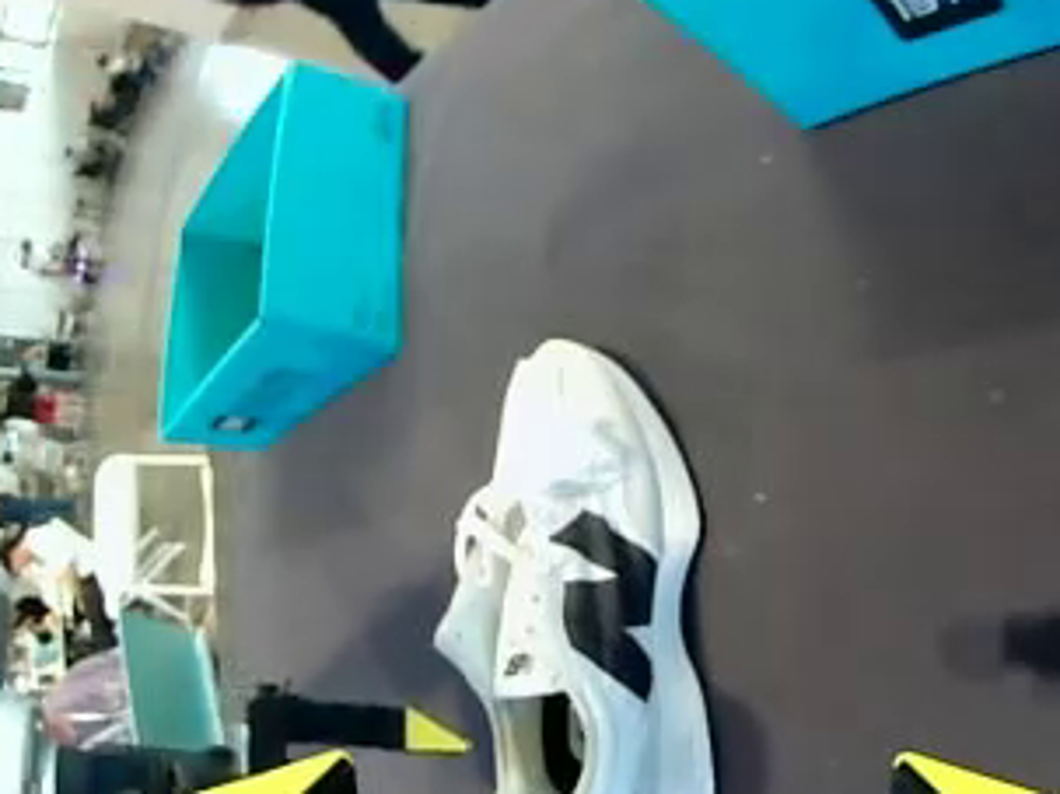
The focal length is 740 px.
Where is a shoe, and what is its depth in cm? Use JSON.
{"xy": [571, 550], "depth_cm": 37.2}
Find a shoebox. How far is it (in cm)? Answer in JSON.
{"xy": [285, 267], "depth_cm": 54.5}
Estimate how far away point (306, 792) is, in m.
0.095
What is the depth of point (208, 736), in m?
1.385
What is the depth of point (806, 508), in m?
0.364
